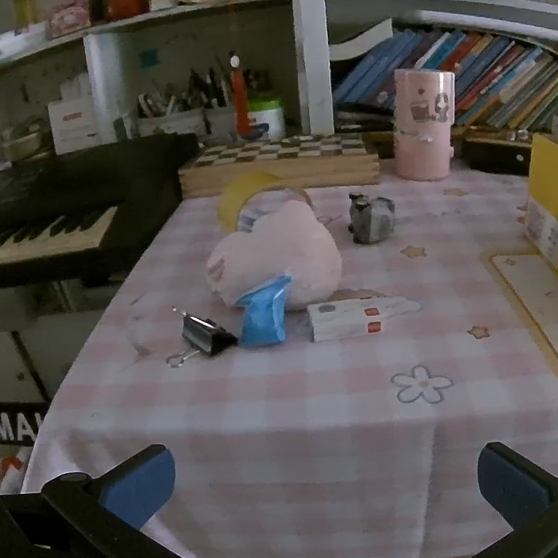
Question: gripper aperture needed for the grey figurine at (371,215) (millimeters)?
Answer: Looks like 46 mm.

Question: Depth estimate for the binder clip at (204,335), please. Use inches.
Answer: That's 13.3 in.

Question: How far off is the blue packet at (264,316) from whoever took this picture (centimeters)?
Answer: 33.3 cm from the camera.

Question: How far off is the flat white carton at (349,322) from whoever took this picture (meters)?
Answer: Depth: 0.345 m.

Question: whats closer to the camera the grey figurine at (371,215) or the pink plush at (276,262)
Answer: I'd say the pink plush.

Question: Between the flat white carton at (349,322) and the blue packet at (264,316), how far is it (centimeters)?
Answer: Roughly 6.2 cm.

